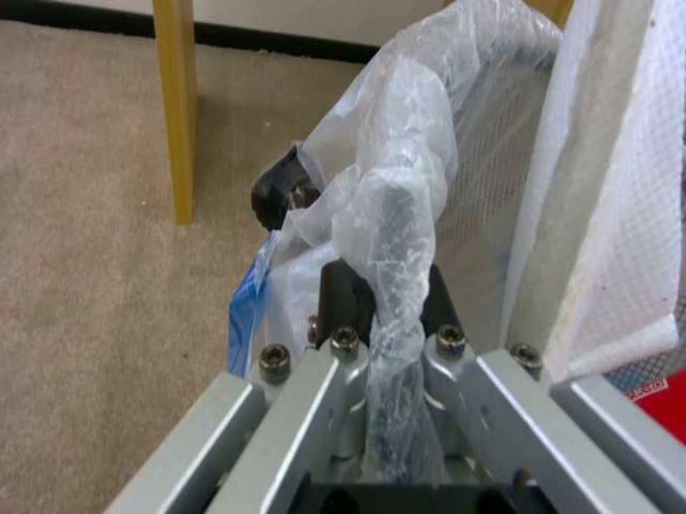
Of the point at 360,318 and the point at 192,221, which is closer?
the point at 360,318

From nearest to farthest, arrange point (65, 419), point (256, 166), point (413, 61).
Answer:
point (413, 61)
point (65, 419)
point (256, 166)

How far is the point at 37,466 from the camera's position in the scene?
36.4cm

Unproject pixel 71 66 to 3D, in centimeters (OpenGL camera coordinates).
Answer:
(-66.2, 34.6, -85.2)

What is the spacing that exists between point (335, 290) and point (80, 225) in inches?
24.65

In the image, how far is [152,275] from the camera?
53.7cm

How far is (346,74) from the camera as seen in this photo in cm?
114.4

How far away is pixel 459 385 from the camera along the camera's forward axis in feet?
0.31

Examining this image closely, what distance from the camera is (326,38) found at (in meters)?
1.16

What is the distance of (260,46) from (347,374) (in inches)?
46.23

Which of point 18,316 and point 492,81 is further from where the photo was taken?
point 18,316

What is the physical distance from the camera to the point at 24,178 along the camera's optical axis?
61.1cm

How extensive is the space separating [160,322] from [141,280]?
0.07 meters

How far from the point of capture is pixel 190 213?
61.1 cm

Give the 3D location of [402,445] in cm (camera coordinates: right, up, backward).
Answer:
(1.7, -4.0, -9.9)

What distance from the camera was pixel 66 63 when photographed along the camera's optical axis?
2.811 feet

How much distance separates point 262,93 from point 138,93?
0.30 m

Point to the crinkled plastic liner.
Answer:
[386, 235]
